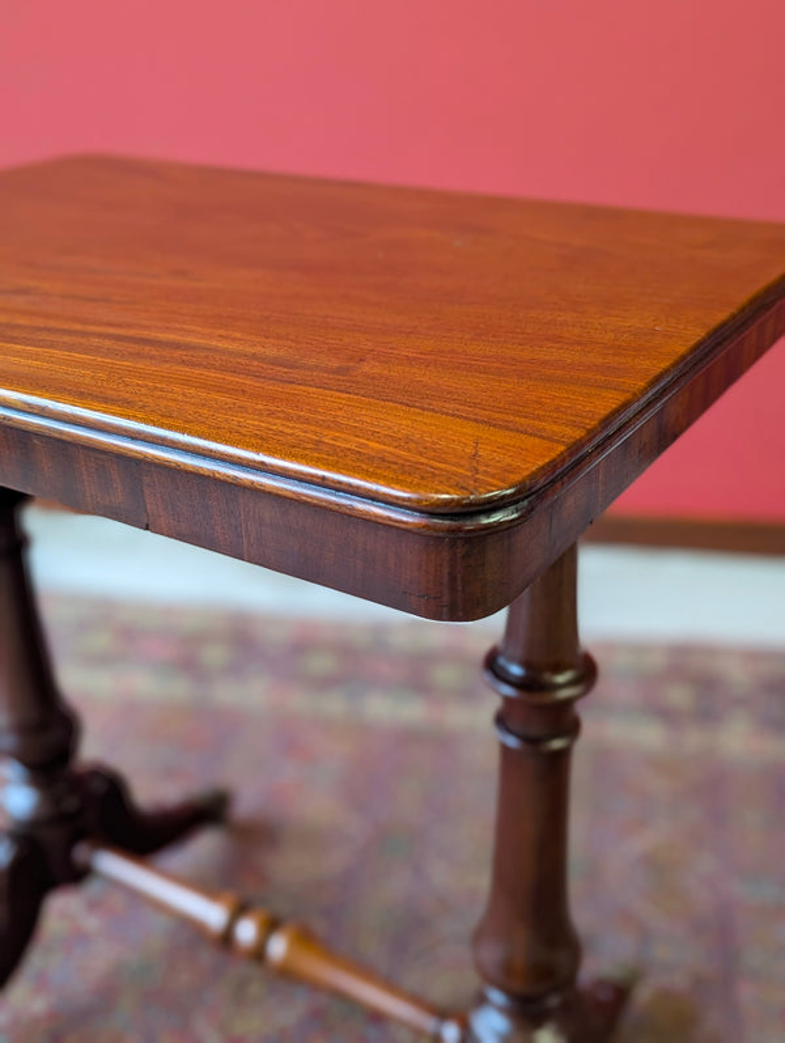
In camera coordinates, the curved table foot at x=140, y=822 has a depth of 202 cm.
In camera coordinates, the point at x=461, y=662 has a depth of 249 cm.
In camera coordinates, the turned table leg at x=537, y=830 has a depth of 157 cm.
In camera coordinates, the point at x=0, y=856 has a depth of 186 cm.
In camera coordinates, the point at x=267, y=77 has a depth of 257 cm.
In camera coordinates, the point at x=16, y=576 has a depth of 186 cm.
